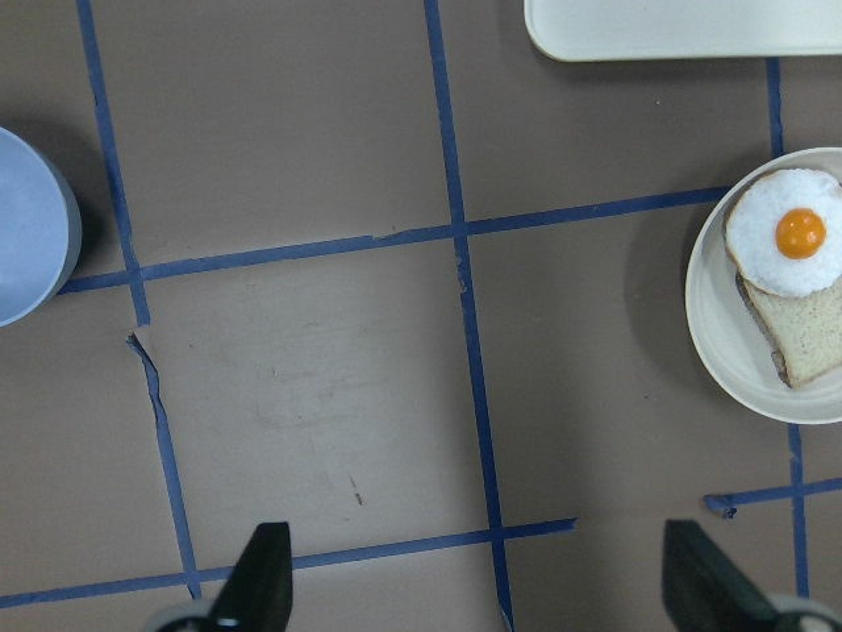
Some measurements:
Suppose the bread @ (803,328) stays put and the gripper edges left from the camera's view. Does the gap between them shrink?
no

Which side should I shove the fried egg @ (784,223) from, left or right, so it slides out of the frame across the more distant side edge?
right

